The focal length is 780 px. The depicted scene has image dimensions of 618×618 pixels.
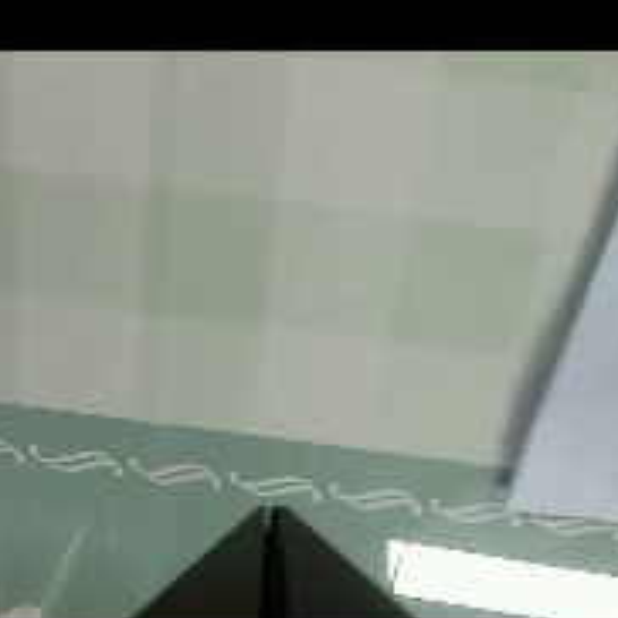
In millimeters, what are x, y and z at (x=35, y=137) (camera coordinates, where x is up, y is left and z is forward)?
(52, 83, 238)

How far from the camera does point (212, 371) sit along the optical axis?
0.880 feet

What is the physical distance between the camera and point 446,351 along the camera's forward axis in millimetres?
266

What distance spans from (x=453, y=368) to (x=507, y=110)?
0.278 ft

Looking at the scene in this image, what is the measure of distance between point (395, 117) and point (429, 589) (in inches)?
7.12

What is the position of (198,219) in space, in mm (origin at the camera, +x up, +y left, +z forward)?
(28, 35, 248)

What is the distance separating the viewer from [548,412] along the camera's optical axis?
275 millimetres

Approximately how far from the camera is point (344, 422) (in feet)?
0.91

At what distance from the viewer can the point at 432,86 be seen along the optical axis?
0.767 ft

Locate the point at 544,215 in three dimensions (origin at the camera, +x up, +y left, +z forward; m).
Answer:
(0.028, -0.072, 0.248)

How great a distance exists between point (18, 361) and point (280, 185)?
0.11 metres

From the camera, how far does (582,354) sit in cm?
26.7

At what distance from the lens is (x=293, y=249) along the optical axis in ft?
0.83

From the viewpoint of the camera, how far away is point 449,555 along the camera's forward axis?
0.30 meters

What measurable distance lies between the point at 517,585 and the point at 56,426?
0.617ft

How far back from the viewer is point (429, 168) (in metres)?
0.24

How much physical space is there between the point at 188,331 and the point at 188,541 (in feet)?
0.29

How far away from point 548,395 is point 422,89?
0.369 ft
